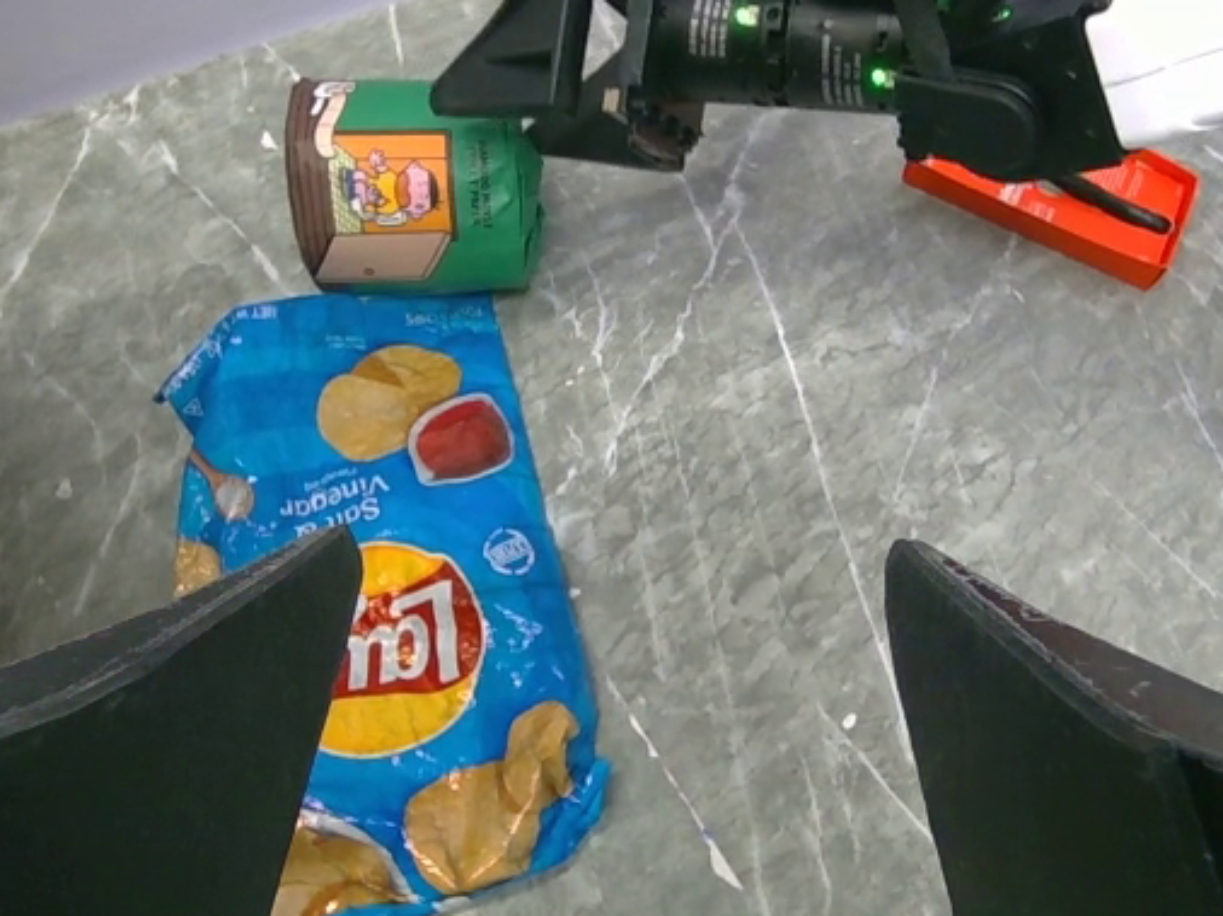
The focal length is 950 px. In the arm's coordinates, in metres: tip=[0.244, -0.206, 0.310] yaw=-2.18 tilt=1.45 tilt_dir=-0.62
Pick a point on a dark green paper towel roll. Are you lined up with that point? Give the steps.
Dark green paper towel roll: at (412, 199)
Where the gripper would land, going straight down: (574, 863)
Offset right in the picture ~ -0.097 m
Offset up in the picture ~ 0.280 m
Picture right, in the arm's axes = (cos(yaw), sin(yaw)) = (cos(-2.18), sin(-2.18)) = (-0.572, -0.820)
Picture up, in the arm's axes = (-sin(yaw), cos(yaw)) = (0.820, -0.572)
Move = offset right * picture right + offset up * picture up = -0.097 * (-0.572, -0.820) + 0.280 * (0.820, -0.572) = (0.285, -0.081) m
Target = tip + move = (0.244, -0.206) + (0.285, -0.081) = (0.529, -0.287) m
Distance to move = sqrt(0.285**2 + (-0.081)**2) = 0.296 m
Lined up (within 0.02 m)? 0.296 >= 0.02, so no
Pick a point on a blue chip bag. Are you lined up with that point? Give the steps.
Blue chip bag: at (332, 409)
Where the gripper would land, going straight down: (574, 863)
Offset right in the picture ~ -0.134 m
Offset up in the picture ~ 0.203 m
Picture right, in the arm's axes = (cos(yaw), sin(yaw)) = (cos(-2.18), sin(-2.18)) = (-0.572, -0.820)
Picture up, in the arm's axes = (-sin(yaw), cos(yaw)) = (0.820, -0.572)
Move = offset right * picture right + offset up * picture up = -0.134 * (-0.572, -0.820) + 0.203 * (0.820, -0.572) = (0.243, -0.006) m
Target = tip + move = (0.244, -0.206) + (0.243, -0.006) = (0.487, -0.212) m
Distance to move = sqrt(0.243**2 + (-0.006)**2) = 0.243 m
Lined up (within 0.02 m)? 0.243 >= 0.02, so no
